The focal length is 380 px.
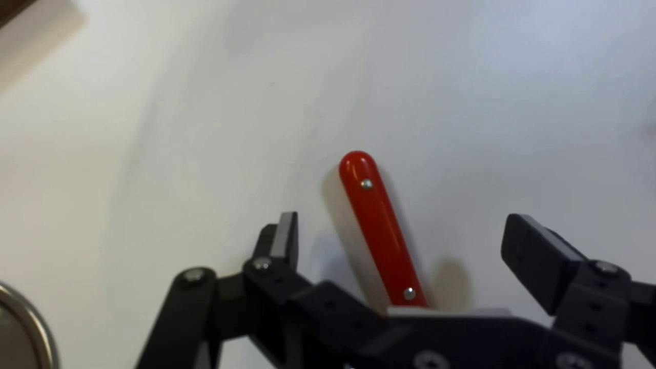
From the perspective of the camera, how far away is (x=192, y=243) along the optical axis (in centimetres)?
17.7

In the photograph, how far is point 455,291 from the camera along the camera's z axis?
0.568 feet

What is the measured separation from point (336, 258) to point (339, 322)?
0.089 metres

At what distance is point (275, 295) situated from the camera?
0.336 ft

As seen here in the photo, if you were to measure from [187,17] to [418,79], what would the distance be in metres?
0.119

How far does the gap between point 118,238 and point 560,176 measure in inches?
8.29

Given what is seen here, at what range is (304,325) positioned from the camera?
0.303ft

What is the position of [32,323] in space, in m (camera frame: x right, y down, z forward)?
(-0.136, 0.064, 0.174)

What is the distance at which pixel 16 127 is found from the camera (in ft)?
0.600

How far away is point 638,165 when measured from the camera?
17.8 cm

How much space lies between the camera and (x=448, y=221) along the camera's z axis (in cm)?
17.6

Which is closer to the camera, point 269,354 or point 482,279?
point 269,354

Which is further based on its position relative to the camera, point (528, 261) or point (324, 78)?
point (324, 78)

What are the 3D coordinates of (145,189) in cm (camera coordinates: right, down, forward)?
(-8.7, 0.2, 17.9)

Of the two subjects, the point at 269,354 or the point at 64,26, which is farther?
the point at 64,26

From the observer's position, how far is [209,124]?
0.182 m

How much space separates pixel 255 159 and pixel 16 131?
118 mm

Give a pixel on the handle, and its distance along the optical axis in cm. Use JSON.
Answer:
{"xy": [379, 225], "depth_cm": 16.7}
